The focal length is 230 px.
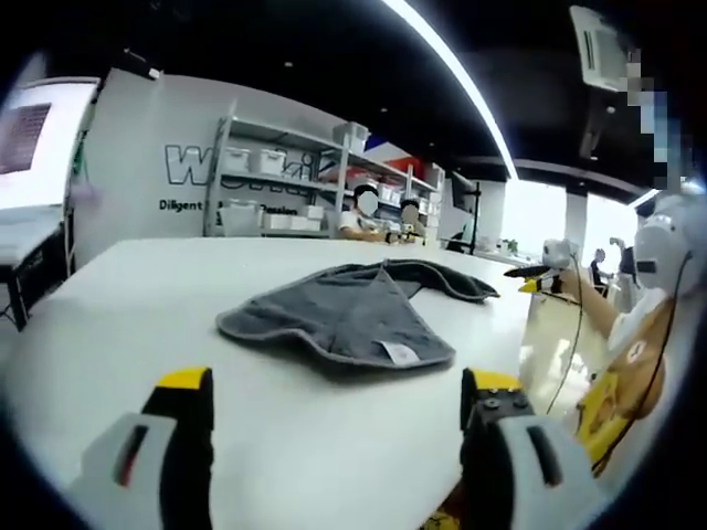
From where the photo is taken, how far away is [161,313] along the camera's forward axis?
0.250 m

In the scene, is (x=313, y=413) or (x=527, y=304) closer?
(x=313, y=413)

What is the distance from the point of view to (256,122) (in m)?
1.933

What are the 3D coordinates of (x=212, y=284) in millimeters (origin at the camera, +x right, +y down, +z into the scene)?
(-260, 39, 400)

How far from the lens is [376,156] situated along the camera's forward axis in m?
4.093

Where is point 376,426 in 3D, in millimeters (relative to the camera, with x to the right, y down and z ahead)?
(23, 124, 145)

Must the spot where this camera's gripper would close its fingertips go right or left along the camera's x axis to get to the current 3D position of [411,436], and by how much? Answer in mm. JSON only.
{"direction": "right", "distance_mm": 52}

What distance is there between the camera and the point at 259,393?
0.164 m

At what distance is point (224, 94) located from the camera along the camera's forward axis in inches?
79.10

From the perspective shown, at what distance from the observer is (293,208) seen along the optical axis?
3127 millimetres

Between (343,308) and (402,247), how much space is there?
1260mm

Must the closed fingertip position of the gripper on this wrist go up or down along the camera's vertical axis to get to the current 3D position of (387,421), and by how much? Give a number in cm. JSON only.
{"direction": "down", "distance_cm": 7.4}

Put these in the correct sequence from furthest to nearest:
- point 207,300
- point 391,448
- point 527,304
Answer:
point 527,304 > point 207,300 > point 391,448

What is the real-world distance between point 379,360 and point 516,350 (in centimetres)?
23.0

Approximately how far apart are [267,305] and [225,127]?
7.144 feet

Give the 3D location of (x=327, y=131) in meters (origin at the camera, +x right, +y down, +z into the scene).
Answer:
(-0.284, -2.080, 3.225)

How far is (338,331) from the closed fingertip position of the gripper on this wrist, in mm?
118

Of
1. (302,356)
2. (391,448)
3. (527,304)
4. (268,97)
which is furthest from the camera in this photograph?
(268,97)

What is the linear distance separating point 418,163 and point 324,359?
5.669 m

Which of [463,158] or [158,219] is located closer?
[158,219]

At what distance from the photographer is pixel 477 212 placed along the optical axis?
203.9 cm

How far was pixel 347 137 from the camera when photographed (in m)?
2.646

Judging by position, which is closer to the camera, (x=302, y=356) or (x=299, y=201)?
(x=302, y=356)

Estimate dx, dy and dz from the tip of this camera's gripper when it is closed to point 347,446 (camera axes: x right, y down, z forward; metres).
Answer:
(0.004, 0.075, -0.001)

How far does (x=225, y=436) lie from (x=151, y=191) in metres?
2.783

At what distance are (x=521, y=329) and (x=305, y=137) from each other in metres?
2.670

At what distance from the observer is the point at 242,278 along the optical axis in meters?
0.466
